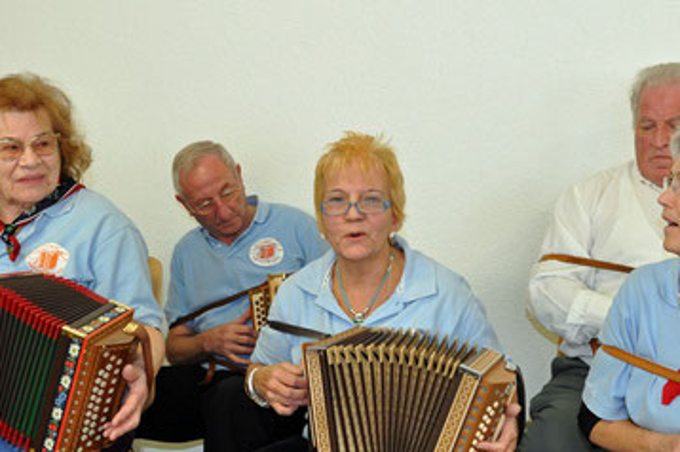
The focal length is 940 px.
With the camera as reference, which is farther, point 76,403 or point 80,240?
point 80,240

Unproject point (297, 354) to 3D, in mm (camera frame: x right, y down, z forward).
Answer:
(-116, 351, 2566)

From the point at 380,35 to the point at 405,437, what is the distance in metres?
1.84

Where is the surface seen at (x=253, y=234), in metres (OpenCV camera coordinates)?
(-0.31, 0.03, 3.39)

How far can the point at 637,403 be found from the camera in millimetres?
2045

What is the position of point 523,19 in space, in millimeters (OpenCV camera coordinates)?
(645, -724, 3298)

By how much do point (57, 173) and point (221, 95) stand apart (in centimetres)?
108

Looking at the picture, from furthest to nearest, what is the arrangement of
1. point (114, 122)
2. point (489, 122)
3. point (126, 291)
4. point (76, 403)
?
point (114, 122)
point (489, 122)
point (126, 291)
point (76, 403)

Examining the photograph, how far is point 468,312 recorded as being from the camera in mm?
2491

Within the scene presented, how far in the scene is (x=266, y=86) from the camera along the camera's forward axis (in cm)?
373

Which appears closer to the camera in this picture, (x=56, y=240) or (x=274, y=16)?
(x=56, y=240)

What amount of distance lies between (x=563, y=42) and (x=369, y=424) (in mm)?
1708

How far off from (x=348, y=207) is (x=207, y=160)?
3.27 feet

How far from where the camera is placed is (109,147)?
4.02 m

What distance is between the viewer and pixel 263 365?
8.57ft

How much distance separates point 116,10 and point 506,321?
2022 mm

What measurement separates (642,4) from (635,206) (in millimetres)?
735

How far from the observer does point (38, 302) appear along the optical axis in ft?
7.54

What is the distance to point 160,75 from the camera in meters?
3.91

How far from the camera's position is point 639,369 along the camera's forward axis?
2.07 m

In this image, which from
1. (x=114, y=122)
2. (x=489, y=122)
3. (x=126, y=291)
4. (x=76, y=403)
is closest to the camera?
(x=76, y=403)

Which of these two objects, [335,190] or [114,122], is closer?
[335,190]

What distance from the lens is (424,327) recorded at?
8.04 ft
